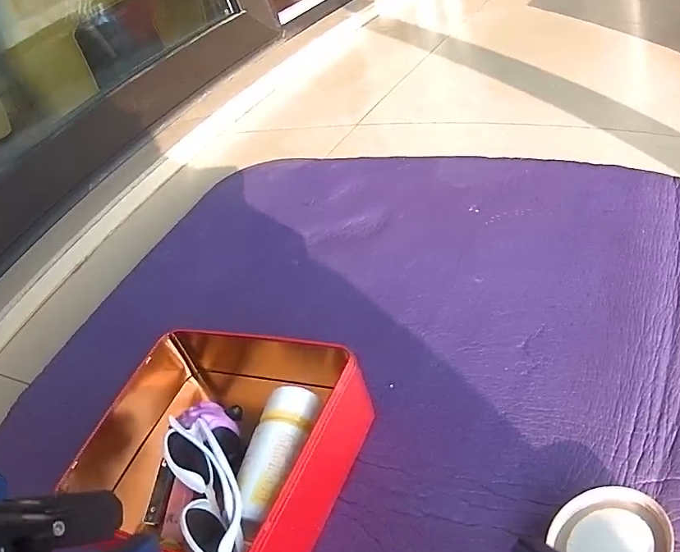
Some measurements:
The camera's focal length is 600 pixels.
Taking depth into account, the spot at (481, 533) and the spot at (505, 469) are 5.1 cm apart.
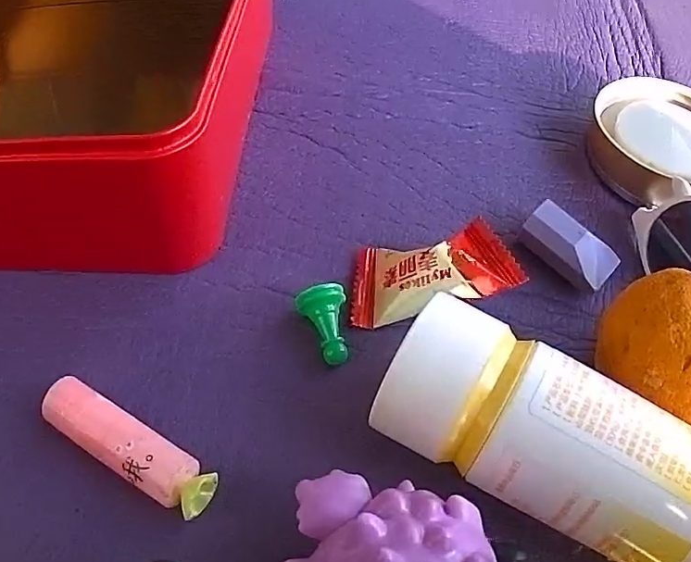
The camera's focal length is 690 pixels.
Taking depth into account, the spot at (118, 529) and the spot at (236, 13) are 18.5 cm apart.
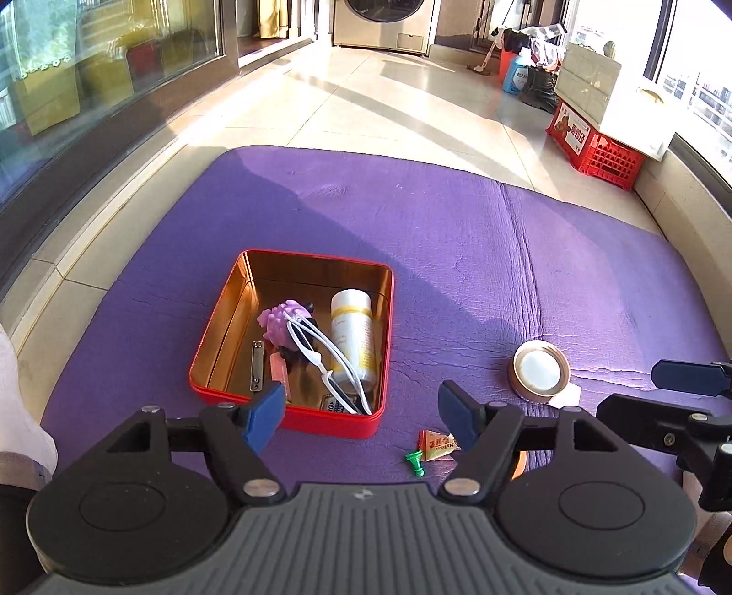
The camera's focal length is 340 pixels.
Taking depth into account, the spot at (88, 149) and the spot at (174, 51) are 47.8 cm apart.
